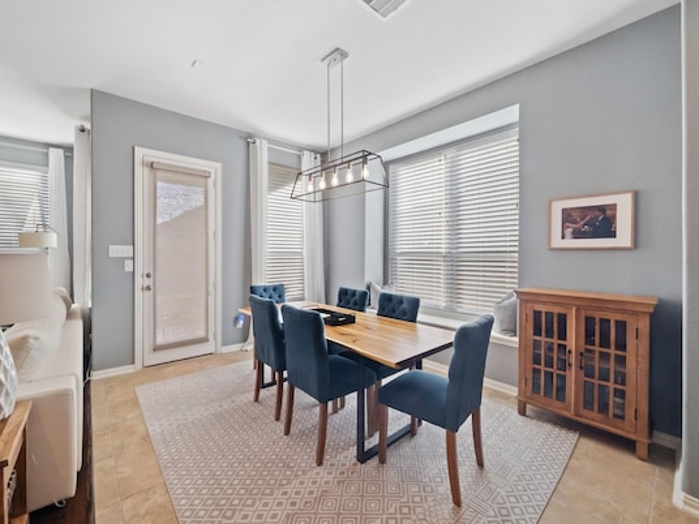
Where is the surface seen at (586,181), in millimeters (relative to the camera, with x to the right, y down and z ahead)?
(1800, -615, 2599)

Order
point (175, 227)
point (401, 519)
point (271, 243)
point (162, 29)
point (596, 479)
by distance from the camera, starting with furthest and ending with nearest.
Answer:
1. point (271, 243)
2. point (175, 227)
3. point (162, 29)
4. point (596, 479)
5. point (401, 519)

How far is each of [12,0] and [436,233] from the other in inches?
159

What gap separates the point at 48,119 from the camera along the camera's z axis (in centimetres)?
372

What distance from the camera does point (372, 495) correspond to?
5.68ft

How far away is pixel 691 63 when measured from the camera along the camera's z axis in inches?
67.1

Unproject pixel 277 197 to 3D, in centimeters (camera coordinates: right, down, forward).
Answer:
(-107, -93, 465)

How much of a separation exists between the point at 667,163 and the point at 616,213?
39 cm

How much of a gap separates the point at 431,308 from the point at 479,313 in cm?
61

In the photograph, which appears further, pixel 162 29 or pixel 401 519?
pixel 162 29

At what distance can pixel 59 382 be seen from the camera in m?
1.57

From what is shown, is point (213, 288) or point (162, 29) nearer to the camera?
point (162, 29)

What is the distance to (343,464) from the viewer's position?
77.7 inches

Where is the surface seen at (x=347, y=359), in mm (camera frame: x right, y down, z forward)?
(-28, 738, 2464)

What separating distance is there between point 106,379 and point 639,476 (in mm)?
4293

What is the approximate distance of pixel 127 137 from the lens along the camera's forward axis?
10.9 feet

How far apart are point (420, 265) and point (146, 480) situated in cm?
341

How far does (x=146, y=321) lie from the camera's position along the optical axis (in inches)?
136

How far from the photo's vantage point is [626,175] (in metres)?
2.42

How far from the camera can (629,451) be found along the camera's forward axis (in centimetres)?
218

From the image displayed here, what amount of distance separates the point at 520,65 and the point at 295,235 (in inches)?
129

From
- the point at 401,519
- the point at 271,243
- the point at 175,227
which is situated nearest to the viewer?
the point at 401,519
